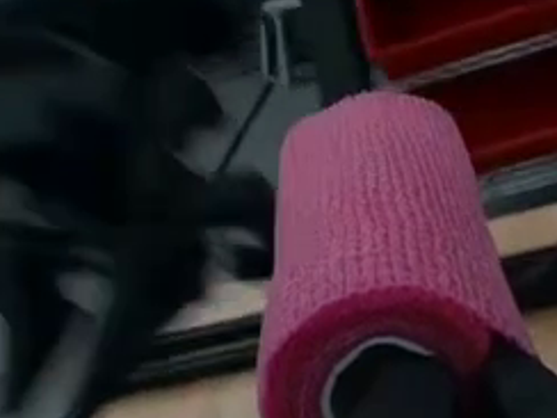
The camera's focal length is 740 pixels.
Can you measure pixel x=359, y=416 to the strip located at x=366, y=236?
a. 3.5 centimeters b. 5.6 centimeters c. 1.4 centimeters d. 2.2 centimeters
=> a. 3.5 centimeters
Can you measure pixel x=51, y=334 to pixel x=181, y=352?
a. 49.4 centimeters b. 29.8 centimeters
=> a. 49.4 centimeters
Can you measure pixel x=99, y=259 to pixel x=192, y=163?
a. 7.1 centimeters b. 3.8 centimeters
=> a. 7.1 centimeters
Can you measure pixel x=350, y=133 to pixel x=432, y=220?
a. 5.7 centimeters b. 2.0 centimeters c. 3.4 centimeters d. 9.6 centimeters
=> c. 3.4 centimeters
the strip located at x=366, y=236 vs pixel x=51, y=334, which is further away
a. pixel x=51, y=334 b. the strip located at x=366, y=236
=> a. pixel x=51, y=334
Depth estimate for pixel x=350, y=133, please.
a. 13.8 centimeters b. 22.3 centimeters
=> a. 13.8 centimeters
